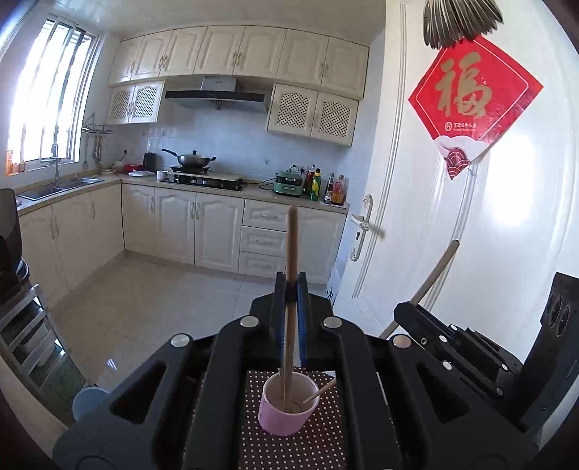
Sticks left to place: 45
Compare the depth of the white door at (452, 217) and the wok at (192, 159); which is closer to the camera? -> the white door
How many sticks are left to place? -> 45 sticks
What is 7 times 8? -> 7 times 8 is 56.
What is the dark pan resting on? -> The dark pan is on the stove.
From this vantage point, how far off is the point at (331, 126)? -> 5.8 ft
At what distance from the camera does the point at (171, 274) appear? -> 5.5 ft
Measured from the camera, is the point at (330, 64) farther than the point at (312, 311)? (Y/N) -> Y
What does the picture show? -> A robot gripper is in front of a pink container holding wooden sticks, with a kitchen of white cabinets behind it.
